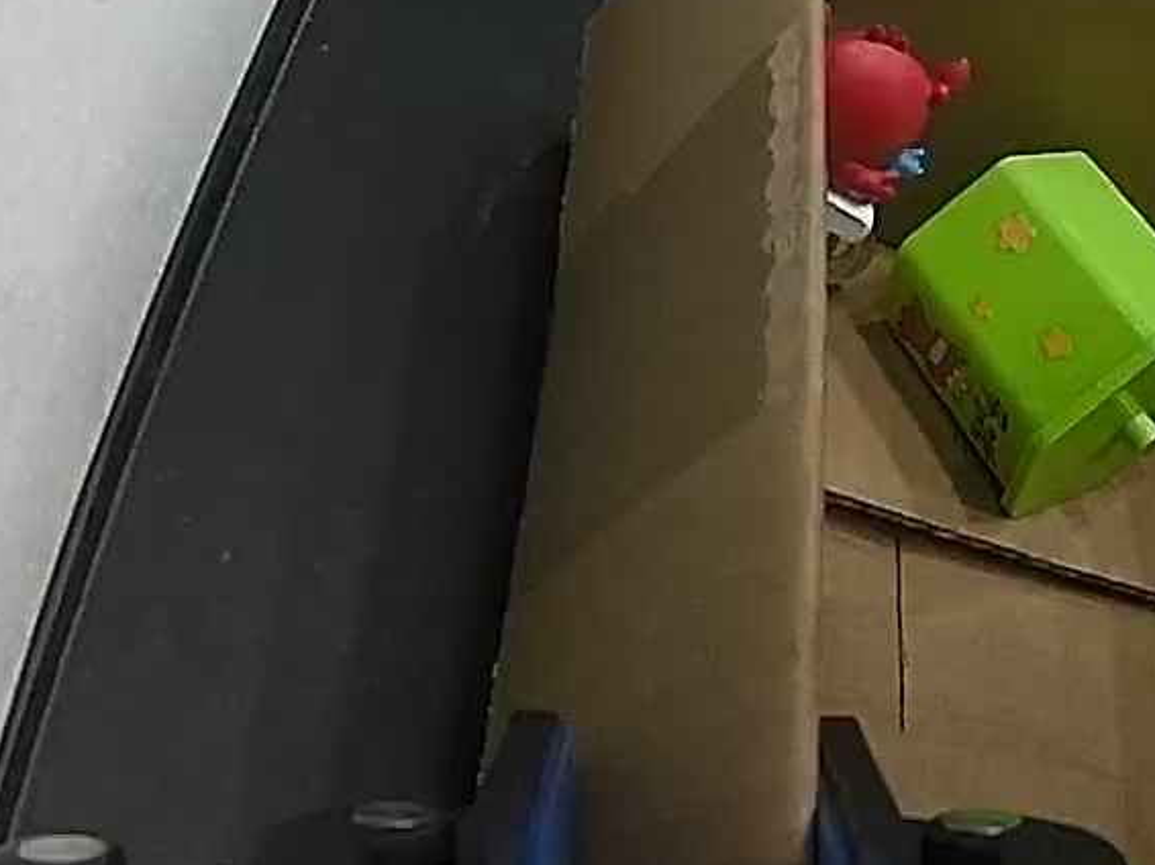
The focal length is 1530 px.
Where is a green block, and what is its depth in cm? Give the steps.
Pixel: (1051, 323)
Opposite edges: (963, 189), (1141, 451)
Apparent size = √((1141 − 963)² + (451 − 189)²) = 317 px
Real size ≈ 6.0 cm
Distance = focal length × real size ÷ apparent size = 1530 × 6.0 ÷ 317 = 29.0 cm
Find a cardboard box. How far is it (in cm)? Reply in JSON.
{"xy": [758, 543], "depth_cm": 14.4}
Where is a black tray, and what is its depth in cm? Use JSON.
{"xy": [270, 627], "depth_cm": 22.1}
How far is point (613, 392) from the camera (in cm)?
18.9
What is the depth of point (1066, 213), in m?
0.271
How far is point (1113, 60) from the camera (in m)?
0.281
